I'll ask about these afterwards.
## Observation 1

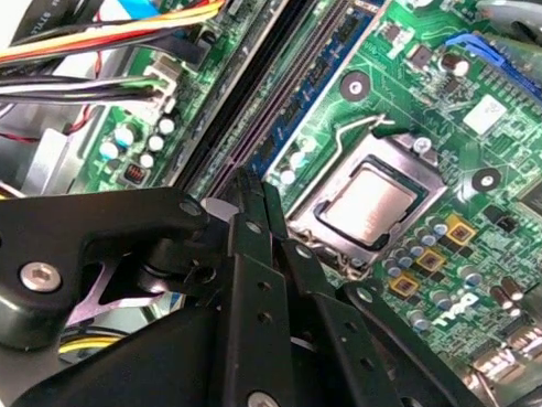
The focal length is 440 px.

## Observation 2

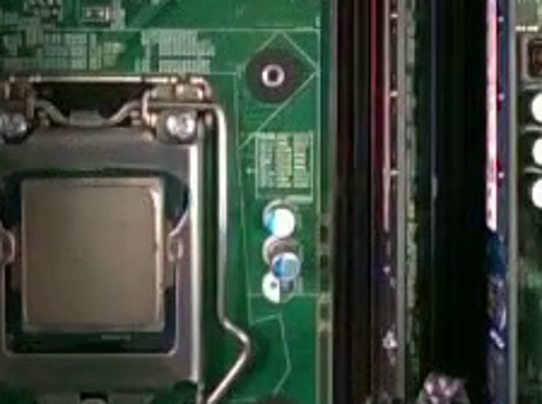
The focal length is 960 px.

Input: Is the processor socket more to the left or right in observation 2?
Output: left
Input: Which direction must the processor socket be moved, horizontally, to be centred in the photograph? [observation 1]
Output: left
